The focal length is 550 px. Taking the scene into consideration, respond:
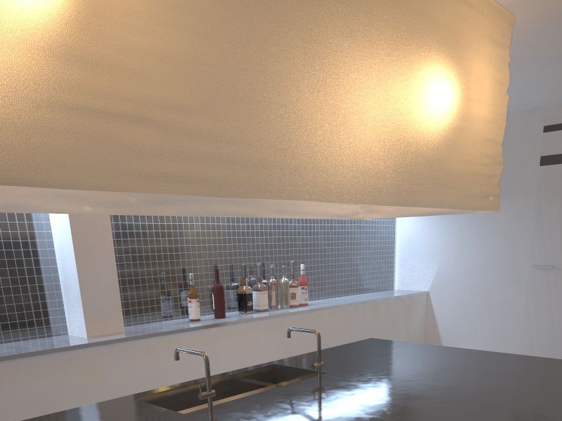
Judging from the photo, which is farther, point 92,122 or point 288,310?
point 288,310

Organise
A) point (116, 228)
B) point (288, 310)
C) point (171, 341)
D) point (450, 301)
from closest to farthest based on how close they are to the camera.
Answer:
1. point (171, 341)
2. point (116, 228)
3. point (288, 310)
4. point (450, 301)

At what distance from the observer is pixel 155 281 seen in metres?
2.06

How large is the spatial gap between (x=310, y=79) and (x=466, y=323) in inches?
88.0

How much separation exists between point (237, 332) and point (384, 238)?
1.32 metres

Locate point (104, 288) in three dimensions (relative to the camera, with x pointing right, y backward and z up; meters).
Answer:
(-0.56, -1.78, -0.24)

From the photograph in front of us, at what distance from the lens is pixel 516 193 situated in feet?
9.03

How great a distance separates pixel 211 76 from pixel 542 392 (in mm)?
870

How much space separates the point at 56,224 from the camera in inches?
70.6

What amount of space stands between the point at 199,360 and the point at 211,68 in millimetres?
1288

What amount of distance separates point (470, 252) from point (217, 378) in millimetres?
1930

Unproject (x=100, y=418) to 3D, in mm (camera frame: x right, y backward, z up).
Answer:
(-356, -1017, -383)

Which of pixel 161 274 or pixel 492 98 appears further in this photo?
pixel 161 274

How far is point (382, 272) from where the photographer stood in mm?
3096

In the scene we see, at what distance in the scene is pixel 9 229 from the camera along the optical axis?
1.73m

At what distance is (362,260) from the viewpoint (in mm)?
2964

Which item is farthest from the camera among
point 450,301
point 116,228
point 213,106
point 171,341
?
point 450,301

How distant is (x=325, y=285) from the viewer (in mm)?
2744

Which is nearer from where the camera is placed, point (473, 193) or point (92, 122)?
point (92, 122)

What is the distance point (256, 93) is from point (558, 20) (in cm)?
118

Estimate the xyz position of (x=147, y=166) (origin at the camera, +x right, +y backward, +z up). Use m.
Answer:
(-0.16, -0.74, 0.05)

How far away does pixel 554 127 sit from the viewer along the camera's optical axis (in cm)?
267

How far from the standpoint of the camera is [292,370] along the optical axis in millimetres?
1427
